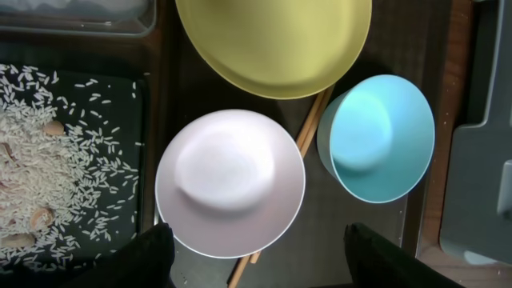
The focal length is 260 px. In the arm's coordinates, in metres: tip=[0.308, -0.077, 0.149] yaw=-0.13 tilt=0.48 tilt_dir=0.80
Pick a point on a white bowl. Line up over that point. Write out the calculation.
White bowl: pixel (232, 175)
Where the gripper would land: (207, 168)
Gap right in the image ≈ 0.024 m
Gap up in the image ≈ -0.008 m
Image right, in the arm's axes = (cos(yaw), sin(yaw)) = (cos(-0.13), sin(-0.13)) = (0.992, -0.130)
Image up, in the arm's axes = (-sin(yaw), cos(yaw)) = (0.130, 0.992)
Move = gap right × image right + gap up × image up = 0.024 × (0.992, -0.130) + (-0.008) × (0.130, 0.992) = (0.023, -0.011) m
Goal = tip + move = (0.308, -0.077) + (0.023, -0.011) = (0.331, -0.088) m
Distance to move = √(0.023² + (-0.011)²) = 0.025 m
Lined up already (within 0.02 m)? 0.025 ≥ 0.02, so no
